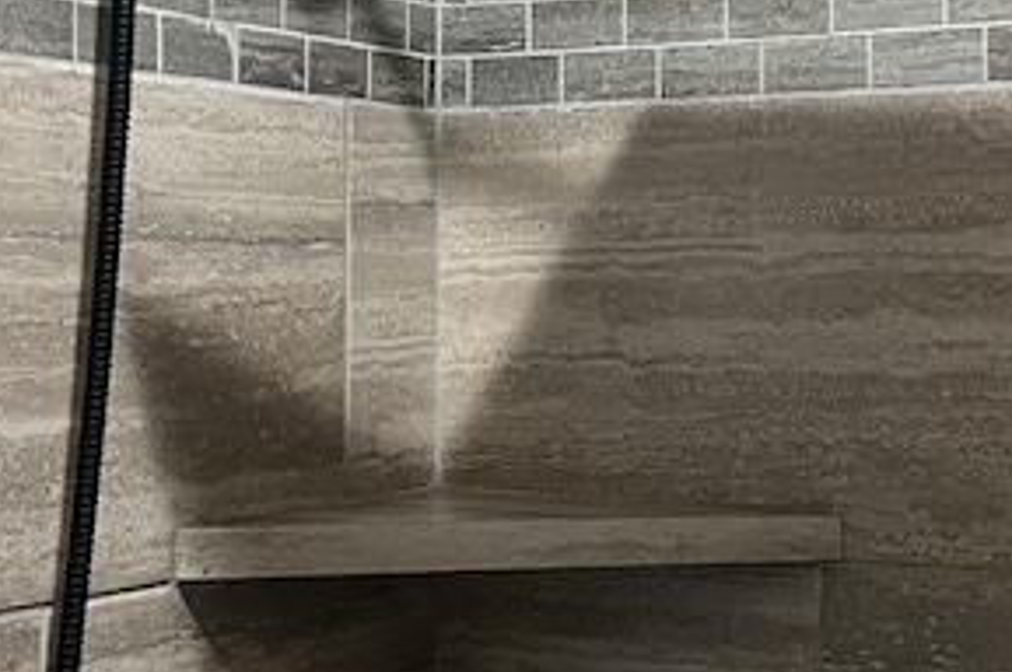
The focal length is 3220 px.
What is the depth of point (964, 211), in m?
1.587
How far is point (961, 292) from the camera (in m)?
1.587
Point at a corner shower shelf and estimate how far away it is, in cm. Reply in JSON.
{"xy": [502, 537], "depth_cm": 149.1}
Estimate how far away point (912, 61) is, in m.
1.601
